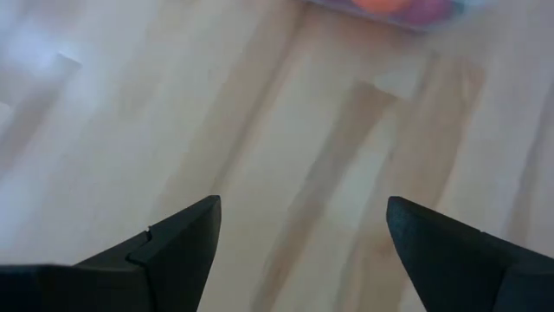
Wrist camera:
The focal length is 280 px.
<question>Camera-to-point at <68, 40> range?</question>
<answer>221 mm.</answer>
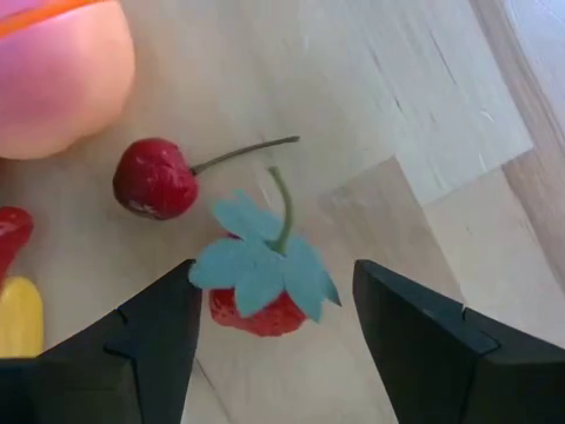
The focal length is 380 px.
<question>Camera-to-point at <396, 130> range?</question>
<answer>128 mm.</answer>
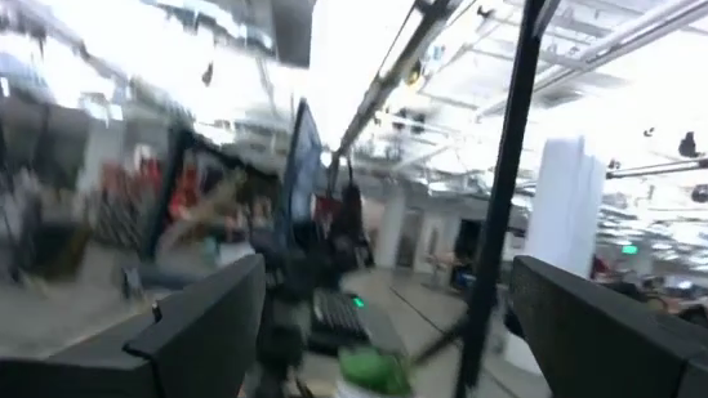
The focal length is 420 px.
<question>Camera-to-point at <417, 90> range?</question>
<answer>4754 mm.</answer>
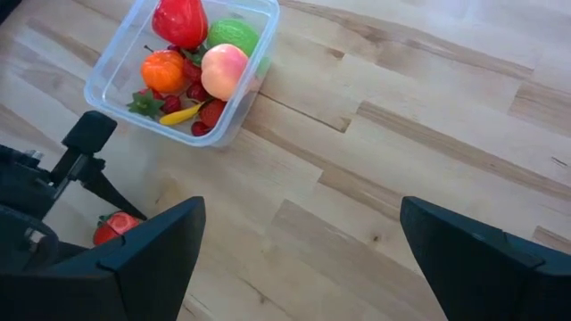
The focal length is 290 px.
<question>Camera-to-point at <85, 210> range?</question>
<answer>333 mm.</answer>
